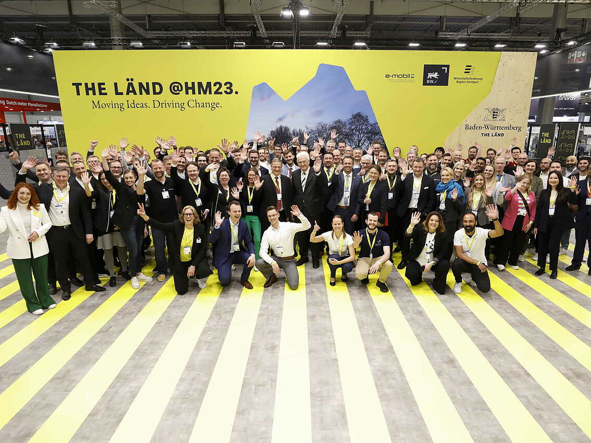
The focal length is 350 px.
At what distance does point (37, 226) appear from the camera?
14.6 feet

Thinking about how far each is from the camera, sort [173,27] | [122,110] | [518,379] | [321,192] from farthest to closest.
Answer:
1. [173,27]
2. [122,110]
3. [321,192]
4. [518,379]

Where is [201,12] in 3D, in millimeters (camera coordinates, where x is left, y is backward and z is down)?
(4083, -15159, -9074)

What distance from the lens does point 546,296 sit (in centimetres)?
502

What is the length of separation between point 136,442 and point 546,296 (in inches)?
215

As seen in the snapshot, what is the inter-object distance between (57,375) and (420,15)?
699 inches

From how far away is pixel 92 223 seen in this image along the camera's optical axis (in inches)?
205

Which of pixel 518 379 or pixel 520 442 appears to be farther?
pixel 518 379

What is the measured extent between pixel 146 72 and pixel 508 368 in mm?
10373

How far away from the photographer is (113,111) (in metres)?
9.79

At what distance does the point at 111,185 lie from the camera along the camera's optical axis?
17.6ft

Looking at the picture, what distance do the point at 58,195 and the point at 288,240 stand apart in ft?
10.8

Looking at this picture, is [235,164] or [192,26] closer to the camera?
[235,164]

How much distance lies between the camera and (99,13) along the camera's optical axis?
607 inches

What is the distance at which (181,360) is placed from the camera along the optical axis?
372 centimetres

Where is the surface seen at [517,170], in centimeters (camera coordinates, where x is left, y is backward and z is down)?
(-420, -647, -96)

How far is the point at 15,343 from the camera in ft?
13.5

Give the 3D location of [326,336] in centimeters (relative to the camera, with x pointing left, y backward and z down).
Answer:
(-37, -410, 136)

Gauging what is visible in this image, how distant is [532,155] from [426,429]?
16.7 metres

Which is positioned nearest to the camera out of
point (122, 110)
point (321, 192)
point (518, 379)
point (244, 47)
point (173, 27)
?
point (518, 379)

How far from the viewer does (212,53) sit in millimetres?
9574

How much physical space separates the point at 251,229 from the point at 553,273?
16.7 feet

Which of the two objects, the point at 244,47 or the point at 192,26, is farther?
the point at 192,26
